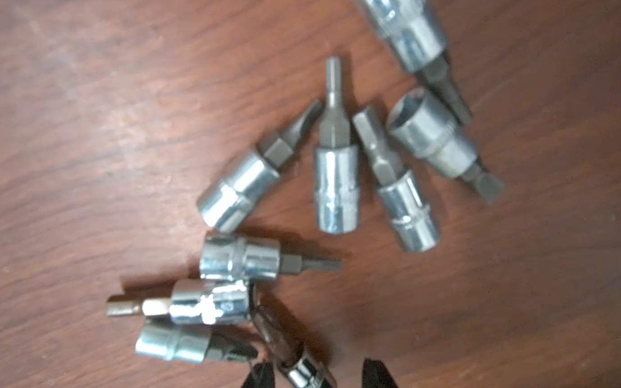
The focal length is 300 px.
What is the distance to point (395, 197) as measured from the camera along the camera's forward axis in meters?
0.071

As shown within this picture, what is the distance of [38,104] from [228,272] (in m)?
0.052

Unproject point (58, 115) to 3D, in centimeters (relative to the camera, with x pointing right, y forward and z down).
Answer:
(-5.3, 6.7, -1.5)

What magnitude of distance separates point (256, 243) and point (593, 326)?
0.120 meters

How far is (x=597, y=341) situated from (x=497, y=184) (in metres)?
0.084

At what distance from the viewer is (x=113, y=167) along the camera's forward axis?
0.072m

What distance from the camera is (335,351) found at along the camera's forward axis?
0.099 m

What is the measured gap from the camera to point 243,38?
0.204 feet

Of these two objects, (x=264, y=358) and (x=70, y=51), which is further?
(x=264, y=358)

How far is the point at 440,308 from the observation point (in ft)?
0.308

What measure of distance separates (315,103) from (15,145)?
0.066 metres

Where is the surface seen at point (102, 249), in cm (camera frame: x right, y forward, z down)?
(-5.4, 8.0, 1.4)

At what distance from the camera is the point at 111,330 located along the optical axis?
0.300ft

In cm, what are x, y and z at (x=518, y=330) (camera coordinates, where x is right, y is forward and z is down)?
(7.2, 10.0, 4.4)

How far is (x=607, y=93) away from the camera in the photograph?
6.9 cm

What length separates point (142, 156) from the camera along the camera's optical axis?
0.232 ft

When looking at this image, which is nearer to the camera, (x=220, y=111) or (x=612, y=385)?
(x=220, y=111)

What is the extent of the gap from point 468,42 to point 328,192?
4.2cm

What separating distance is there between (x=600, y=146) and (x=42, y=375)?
0.174 metres

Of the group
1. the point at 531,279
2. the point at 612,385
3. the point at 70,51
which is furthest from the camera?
the point at 612,385

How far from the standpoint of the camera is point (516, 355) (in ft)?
0.344

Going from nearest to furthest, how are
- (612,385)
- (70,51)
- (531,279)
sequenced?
1. (70,51)
2. (531,279)
3. (612,385)

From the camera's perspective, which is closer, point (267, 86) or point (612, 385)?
point (267, 86)
